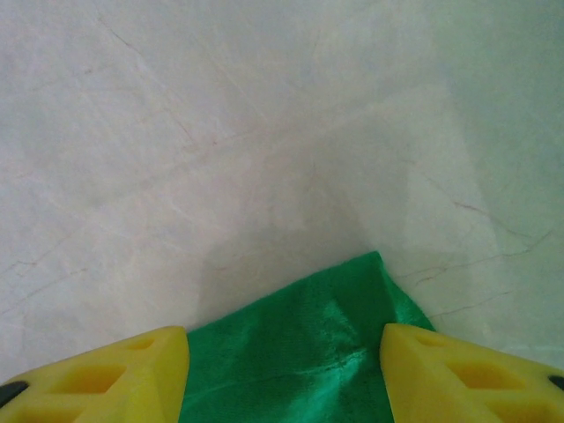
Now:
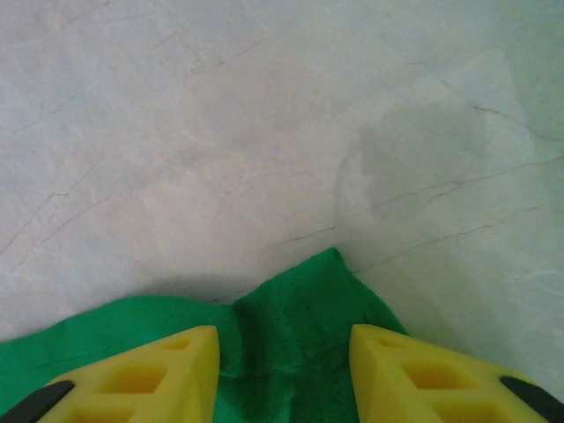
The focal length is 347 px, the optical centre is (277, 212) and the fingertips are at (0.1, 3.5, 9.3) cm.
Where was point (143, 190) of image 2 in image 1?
[126, 263]
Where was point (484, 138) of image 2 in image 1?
[465, 231]
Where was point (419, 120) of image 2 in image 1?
[409, 210]
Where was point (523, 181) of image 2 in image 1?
[498, 270]
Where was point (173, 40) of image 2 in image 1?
[162, 115]
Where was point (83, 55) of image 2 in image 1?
[59, 120]
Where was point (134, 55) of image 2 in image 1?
[118, 127]
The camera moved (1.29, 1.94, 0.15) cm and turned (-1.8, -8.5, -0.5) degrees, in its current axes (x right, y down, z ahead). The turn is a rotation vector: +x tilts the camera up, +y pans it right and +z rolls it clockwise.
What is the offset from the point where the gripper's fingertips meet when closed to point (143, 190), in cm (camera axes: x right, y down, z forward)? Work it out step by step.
In image 1: (126, 263)
Lens distortion: small
Without the rotation = (126, 263) rotated by (1.8, 8.5, 0.5) degrees = (184, 249)
Disparity in y = 249 - 190 = 59 px
Pixels from centre = 249 - 212 = 37 px
Depth = (focal length · move down - pixels from centre · move ahead) / disparity = (347 · 1.94 - 37 · 0.15) / 59 = (673.18 - 5.55) / 59 = 667.63 / 59 = 11.3 cm
Right of the camera = (x - centre x) · depth / focal length = (143 - 277) · 11.3 / 347 = -4.4 cm
Down from the camera = (y - centre y) · depth / focal length = (190 - 212) · 11.3 / 347 = -0.7 cm
Offset = (right, down, depth) - fingertips = (-4.4, -0.7, 11.3) - (0.1, 3.5, 9.3) = (-4.5, -4.2, 2.0) cm
Between the fingers? no
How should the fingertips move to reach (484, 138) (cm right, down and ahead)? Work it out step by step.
In image 1: (465, 231)
Lens distortion: small
Without the rotation = (465, 231) rotated by (1.8, 8.5, 0.5) degrees = (538, 223)
Disparity in y = 223 - 138 = 85 px
Pixels from centre = 223 - 212 = 11 px
Depth = (focal length · move down - pixels from centre · move ahead) / disparity = (347 · 1.94 - 11 · 0.15) / 85 = (673.18 - 1.65) / 85 = 671.53 / 85 = 7.9 cm
Right of the camera = (x - centre x) · depth / focal length = (484 - 277) · 7.9 / 347 = 4.7 cm
Down from the camera = (y - centre y) · depth / focal length = (138 - 212) · 7.9 / 347 = -1.7 cm
Offset = (right, down, depth) - fingertips = (4.7, -1.7, 7.9) - (0.1, 3.5, 9.3) = (4.6, -5.2, -1.4) cm
Between the fingers? no
